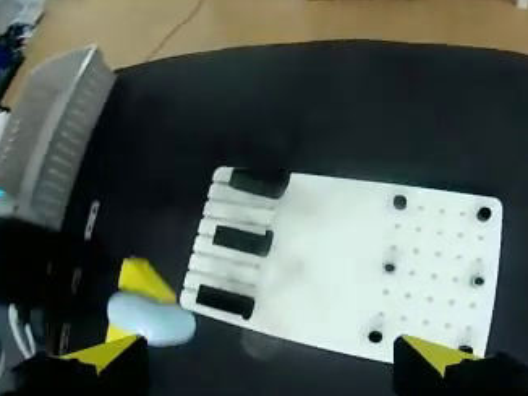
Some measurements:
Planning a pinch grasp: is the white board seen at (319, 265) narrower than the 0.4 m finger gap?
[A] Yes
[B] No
[A] Yes
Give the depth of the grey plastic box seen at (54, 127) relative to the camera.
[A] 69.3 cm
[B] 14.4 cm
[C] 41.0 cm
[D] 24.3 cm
[C] 41.0 cm
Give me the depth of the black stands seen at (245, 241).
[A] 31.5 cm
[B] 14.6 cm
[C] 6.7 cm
[A] 31.5 cm
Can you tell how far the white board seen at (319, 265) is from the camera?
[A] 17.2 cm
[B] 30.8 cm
[B] 30.8 cm
